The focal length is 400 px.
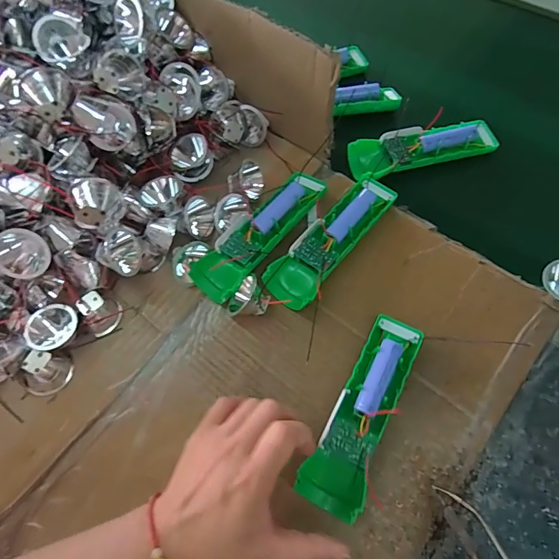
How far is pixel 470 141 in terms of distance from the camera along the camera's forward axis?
0.424 meters

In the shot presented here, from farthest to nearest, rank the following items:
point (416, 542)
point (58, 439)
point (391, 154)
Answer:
point (391, 154) → point (58, 439) → point (416, 542)

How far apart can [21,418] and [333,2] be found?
0.892 m

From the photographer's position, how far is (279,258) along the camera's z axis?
39.0 centimetres

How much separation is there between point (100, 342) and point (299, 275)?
0.639 feet

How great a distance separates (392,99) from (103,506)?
0.495 metres

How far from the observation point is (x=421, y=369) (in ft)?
1.156

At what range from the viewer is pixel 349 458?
0.306 metres

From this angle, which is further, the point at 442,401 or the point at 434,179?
the point at 434,179

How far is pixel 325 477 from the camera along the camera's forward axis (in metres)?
0.303

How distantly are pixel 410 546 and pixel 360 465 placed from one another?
70mm

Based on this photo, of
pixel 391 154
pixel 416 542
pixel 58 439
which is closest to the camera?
pixel 416 542

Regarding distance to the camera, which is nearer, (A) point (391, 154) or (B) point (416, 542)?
(B) point (416, 542)

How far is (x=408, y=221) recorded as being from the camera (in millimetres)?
406

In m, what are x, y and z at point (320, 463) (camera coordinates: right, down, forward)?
(0.031, 0.139, 0.306)

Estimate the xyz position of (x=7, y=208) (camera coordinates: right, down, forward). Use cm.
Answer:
(-23.9, -6.2, 35.5)

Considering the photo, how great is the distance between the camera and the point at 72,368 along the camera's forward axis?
363 millimetres

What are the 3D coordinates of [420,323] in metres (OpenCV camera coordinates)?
(0.130, 0.041, 0.372)

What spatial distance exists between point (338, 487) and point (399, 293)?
0.180 m

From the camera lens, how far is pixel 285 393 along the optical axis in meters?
0.351

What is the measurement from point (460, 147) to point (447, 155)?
0.049 feet

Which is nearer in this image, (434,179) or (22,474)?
(22,474)

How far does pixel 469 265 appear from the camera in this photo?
0.382m
